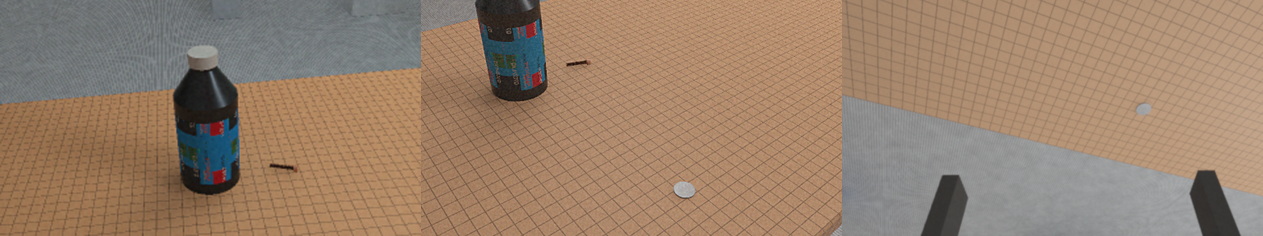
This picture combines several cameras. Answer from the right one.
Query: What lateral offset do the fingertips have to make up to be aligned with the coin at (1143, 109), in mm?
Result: 91 millimeters right
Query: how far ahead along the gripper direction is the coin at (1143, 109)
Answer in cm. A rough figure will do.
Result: ~26 centimeters
